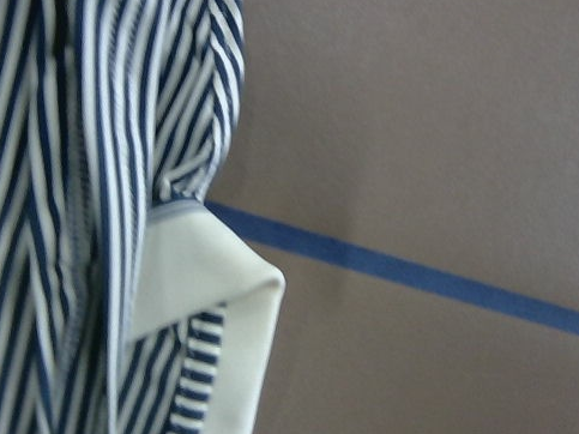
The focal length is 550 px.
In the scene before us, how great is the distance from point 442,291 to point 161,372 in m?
0.115

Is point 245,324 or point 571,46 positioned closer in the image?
point 245,324

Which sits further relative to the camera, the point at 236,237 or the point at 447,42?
the point at 447,42

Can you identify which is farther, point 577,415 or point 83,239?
point 577,415

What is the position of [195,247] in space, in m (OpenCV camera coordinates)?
(-0.031, 0.010, 0.182)

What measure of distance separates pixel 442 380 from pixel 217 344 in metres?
0.099

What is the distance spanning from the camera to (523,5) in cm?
23.2

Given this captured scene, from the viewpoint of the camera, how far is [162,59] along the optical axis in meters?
0.182

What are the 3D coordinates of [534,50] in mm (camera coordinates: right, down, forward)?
(103, -70, 235)

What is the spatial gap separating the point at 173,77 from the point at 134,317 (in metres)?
0.081

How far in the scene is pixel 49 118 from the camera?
0.171m

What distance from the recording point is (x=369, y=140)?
21.5 cm

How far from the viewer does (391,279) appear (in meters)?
0.221

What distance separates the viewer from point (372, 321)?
0.720ft

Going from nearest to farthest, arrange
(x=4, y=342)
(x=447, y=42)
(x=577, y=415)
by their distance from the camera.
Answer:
(x=4, y=342)
(x=447, y=42)
(x=577, y=415)

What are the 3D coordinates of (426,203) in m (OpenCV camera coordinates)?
(0.055, -0.006, 0.224)

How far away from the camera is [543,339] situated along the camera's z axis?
0.244 metres

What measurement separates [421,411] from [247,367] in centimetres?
8.0

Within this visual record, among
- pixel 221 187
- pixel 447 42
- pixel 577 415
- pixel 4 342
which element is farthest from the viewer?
pixel 577 415

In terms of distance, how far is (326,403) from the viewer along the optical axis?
0.216m

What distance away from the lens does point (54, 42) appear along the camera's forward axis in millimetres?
171

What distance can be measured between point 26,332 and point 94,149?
2.45 inches

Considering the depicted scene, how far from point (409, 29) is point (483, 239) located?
0.298 ft
